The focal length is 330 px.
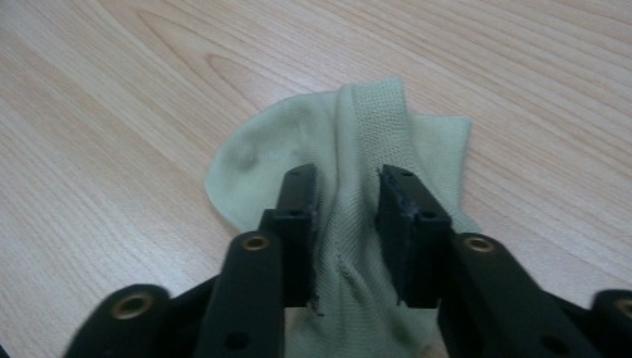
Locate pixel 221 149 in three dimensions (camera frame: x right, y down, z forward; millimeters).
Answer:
(-34, -10, 118)

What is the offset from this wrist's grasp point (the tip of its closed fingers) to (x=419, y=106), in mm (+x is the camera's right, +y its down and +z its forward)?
(34, -36, 20)

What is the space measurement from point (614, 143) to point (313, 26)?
0.433 ft

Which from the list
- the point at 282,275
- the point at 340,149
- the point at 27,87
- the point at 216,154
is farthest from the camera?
the point at 27,87

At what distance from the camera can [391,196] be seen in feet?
0.274

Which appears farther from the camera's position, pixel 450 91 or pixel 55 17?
pixel 55 17

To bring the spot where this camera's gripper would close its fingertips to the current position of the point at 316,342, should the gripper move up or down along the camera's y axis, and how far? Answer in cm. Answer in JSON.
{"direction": "down", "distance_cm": 3.6}

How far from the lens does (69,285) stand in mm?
111

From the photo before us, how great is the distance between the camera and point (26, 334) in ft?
0.345

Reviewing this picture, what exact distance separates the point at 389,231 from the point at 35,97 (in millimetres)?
163

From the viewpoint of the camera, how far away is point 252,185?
103mm

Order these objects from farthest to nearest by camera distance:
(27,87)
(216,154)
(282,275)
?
(27,87) → (216,154) → (282,275)

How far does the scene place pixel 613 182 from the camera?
117mm

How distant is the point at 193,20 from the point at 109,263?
0.382 ft

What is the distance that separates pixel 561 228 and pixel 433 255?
0.071m

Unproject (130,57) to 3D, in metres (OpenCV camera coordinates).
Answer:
(-0.086, -0.056, 0.149)

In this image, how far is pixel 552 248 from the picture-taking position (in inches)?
4.28

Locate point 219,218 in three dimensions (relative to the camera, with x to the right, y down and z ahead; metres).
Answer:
(-0.034, 0.014, 0.114)

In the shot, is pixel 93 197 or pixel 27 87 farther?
pixel 27 87

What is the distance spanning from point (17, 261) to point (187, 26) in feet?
0.392

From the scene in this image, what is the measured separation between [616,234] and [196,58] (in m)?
0.177

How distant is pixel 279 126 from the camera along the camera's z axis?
11.0 cm

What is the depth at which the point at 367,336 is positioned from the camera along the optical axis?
0.274ft

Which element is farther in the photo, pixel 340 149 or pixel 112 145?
pixel 112 145

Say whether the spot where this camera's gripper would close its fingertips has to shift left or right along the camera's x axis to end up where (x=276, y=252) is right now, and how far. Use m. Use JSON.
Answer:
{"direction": "left", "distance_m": 0.017}

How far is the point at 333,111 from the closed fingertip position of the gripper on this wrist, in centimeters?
3.0

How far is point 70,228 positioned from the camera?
118mm
